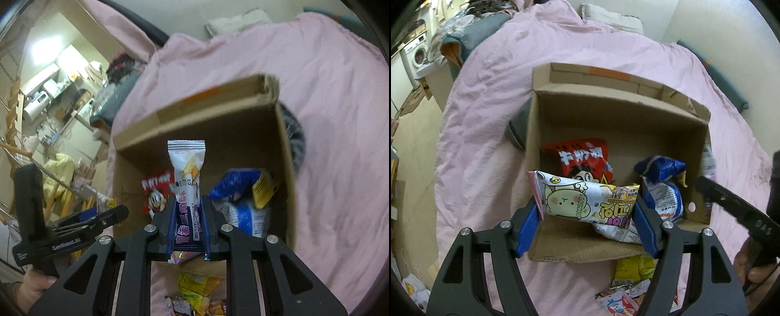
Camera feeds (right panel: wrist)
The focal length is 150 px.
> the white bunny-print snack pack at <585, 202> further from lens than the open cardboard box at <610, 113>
no
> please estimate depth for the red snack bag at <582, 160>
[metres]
approx. 0.195 metres
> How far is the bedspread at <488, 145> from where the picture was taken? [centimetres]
approx. 24.6 centimetres
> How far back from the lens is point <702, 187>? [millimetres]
approx. 192 millimetres
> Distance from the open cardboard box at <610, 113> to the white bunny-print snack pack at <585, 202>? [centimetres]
approx. 13.6 centimetres
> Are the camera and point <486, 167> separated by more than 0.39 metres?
no
